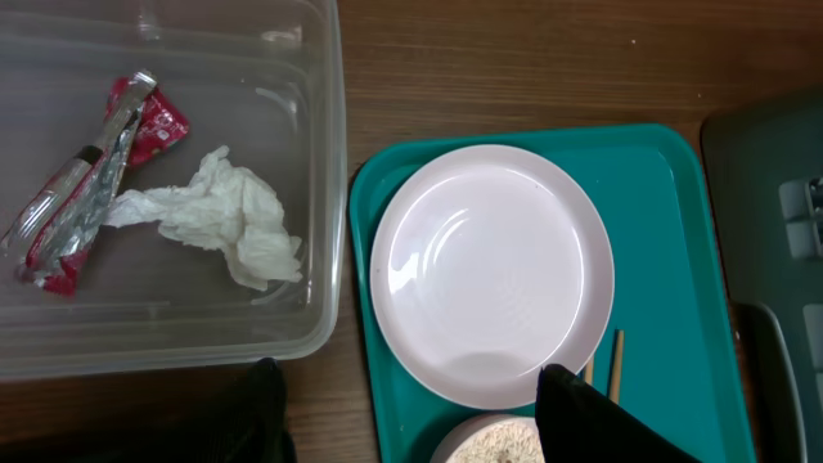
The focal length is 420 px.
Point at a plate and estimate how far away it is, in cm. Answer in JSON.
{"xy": [489, 269], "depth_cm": 31.1}
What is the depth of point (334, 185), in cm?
19.3
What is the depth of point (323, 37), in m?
0.202
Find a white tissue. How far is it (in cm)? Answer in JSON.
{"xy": [224, 225], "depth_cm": 24.1}
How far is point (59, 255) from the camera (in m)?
0.216
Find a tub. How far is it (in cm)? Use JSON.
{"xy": [329, 193], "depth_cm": 19.4}
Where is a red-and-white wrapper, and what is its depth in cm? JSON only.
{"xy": [90, 193], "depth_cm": 22.2}
